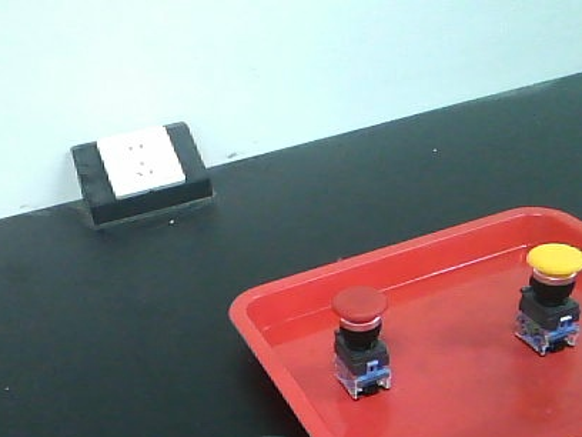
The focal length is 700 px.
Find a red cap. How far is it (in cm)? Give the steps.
Pixel: (360, 306)
Opposite edges: (334, 298), (379, 316)
Size in pixels = √((379 - 334)² + (316 - 298)²) = 48 px
True size ≈ 3.4 cm
Distance = focal length · true size / size in pixels = 700 · 3.4 / 48 = 49.6 cm
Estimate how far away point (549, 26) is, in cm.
100.6
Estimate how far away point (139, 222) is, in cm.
82.0
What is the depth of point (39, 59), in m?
0.80
